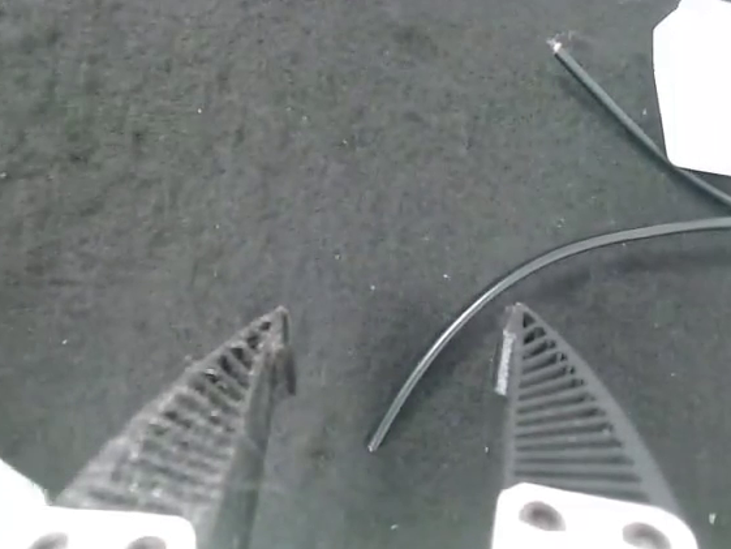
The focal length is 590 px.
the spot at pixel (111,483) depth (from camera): 8.0 centimetres
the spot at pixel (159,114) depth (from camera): 17.2 centimetres
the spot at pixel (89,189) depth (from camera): 16.6 centimetres
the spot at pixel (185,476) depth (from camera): 8.1 centimetres
